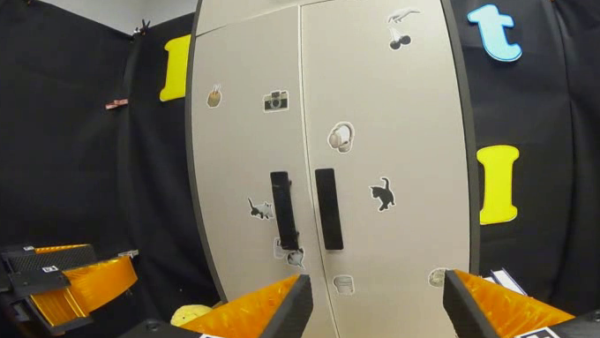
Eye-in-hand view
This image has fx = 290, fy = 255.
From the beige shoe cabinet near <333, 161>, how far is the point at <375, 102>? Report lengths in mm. It comes to 125 mm.
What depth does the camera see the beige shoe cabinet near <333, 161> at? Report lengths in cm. Close to 45 cm.
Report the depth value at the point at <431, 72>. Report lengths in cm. It's about 39 cm away.
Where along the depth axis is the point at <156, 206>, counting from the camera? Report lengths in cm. Its depth is about 116 cm.
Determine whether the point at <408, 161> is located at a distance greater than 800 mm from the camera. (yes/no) no
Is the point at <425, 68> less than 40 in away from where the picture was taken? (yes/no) yes
